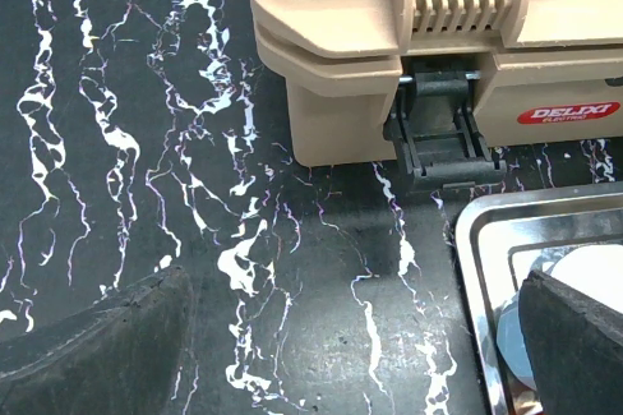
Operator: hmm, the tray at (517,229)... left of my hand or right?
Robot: The tray at (517,229) lies to the gripper's right.
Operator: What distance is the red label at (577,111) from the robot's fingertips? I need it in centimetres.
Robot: The red label at (577,111) is located 30.8 centimetres from the end effector's fingertips.
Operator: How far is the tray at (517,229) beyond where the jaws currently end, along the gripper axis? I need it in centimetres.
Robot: The forward distance from the fingertips along the gripper's axis to the tray at (517,229) is 18.6 centimetres.
